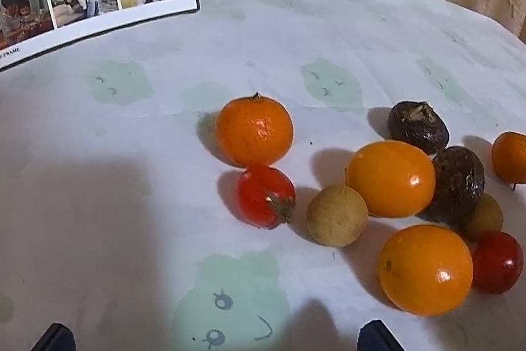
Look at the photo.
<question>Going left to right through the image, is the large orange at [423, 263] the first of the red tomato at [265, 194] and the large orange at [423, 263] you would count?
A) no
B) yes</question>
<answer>A) no</answer>
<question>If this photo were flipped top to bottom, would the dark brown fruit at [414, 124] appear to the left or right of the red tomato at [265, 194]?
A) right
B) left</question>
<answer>A) right</answer>
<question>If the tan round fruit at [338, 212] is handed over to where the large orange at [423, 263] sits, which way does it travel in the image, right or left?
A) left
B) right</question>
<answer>B) right</answer>
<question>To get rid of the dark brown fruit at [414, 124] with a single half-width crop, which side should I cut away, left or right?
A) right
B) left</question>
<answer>A) right</answer>
